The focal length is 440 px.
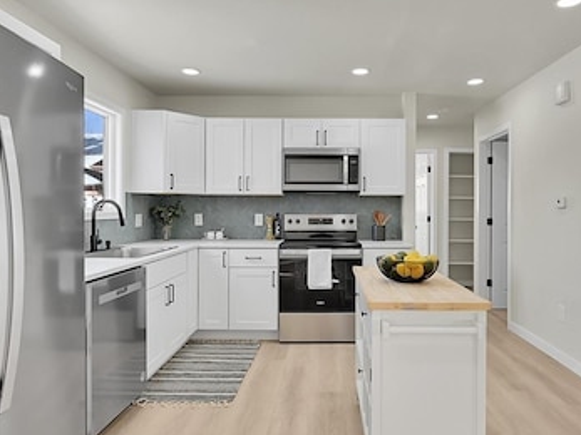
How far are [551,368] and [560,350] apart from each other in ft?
0.70

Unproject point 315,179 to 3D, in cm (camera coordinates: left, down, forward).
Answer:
(-27, -39, 450)

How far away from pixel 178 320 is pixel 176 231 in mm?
1352

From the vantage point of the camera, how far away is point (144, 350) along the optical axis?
3.01 m

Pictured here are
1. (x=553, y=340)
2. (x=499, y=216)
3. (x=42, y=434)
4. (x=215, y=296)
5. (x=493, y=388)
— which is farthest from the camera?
(x=499, y=216)

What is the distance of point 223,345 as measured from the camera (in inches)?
164

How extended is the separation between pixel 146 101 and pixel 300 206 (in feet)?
6.38

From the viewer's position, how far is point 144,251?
3809 millimetres

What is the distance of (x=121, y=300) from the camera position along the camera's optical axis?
2664mm

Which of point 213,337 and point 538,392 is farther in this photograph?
point 213,337

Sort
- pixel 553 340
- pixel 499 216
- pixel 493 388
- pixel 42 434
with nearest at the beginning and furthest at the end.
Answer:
pixel 42 434 → pixel 493 388 → pixel 553 340 → pixel 499 216

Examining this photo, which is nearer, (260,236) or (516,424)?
(516,424)

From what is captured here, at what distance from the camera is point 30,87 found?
1.54 m

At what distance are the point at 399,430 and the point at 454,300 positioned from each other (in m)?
0.58

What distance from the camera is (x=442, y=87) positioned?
14.3 feet

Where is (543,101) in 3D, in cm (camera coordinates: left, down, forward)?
(-222, -102, 371)

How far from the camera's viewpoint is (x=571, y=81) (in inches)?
129

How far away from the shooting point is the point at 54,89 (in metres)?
1.67

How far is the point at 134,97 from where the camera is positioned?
442 cm

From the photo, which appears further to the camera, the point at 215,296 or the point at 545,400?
the point at 215,296

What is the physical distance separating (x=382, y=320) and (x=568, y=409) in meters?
1.77

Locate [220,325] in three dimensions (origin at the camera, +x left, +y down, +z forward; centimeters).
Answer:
(65, 102, 429)

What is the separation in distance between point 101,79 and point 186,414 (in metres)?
2.68
